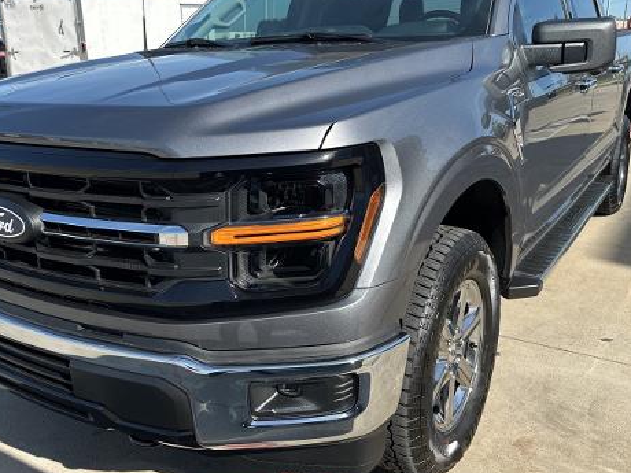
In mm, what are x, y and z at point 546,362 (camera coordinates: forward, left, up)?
(3349, -1081, -589)

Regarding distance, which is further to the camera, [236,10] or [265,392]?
[236,10]

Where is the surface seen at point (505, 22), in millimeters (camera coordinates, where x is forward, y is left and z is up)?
(2911, -793, 893)

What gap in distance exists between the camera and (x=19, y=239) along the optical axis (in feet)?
6.68

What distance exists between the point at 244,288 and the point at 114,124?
562 millimetres

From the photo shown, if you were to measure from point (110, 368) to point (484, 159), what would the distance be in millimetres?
1386

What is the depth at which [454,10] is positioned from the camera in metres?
2.99

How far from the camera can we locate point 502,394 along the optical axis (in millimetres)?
3077

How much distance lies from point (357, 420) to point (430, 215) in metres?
0.61

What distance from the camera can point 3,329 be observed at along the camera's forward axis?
2.15 meters

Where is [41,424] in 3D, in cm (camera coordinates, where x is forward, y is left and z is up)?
(290, 113, -77)

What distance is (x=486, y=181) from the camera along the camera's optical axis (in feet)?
8.41

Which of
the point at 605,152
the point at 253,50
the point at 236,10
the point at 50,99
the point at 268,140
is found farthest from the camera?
the point at 605,152

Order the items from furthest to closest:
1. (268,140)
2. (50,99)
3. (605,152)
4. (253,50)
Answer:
(605,152) → (253,50) → (50,99) → (268,140)

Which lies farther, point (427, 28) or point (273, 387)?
point (427, 28)

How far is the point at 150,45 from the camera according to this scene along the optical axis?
15291 millimetres

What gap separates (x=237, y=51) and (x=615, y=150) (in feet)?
11.8

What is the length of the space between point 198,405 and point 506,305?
265 cm

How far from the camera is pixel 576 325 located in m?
3.76

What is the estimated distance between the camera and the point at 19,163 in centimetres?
197

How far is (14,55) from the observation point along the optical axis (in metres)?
16.1

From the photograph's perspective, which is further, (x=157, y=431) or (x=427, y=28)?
(x=427, y=28)

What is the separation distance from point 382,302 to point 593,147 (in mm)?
3016
